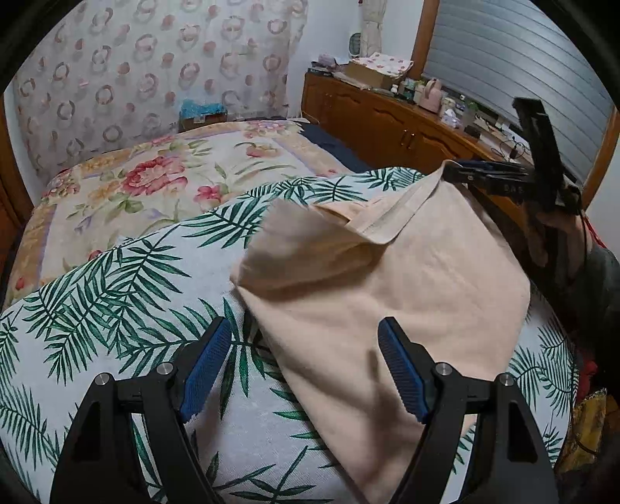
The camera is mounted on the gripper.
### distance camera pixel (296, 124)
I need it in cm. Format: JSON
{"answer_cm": 112.4}

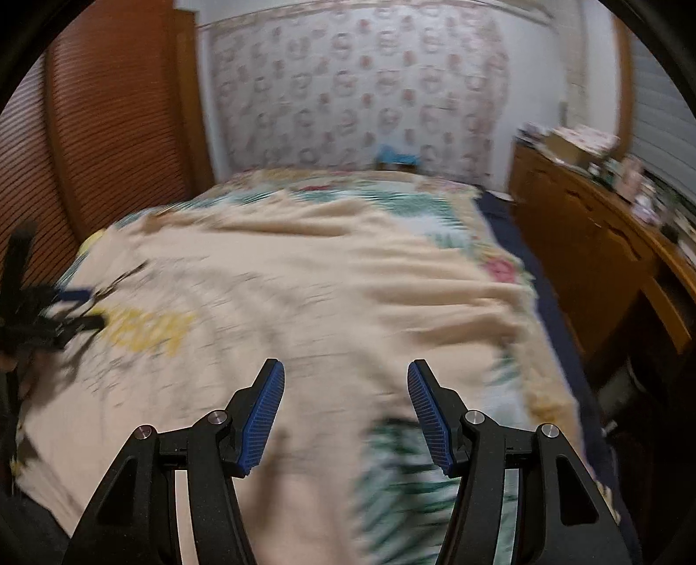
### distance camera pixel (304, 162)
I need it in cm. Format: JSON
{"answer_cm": 192.3}

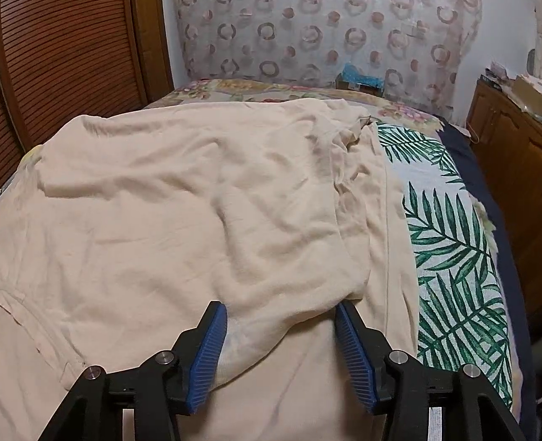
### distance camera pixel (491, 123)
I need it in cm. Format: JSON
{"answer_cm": 107.6}

